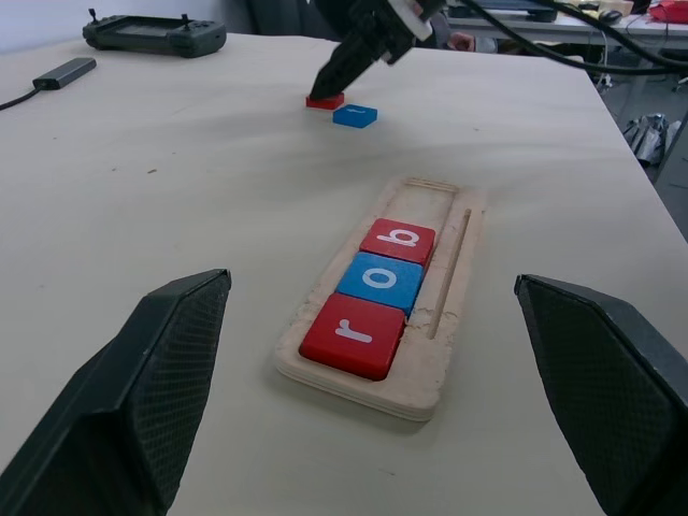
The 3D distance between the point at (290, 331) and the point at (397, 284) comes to 46 mm.
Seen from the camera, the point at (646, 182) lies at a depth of 284 mm.
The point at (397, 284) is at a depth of 170 mm.
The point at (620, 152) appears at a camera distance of 325 mm.
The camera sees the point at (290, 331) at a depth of 155 mm.
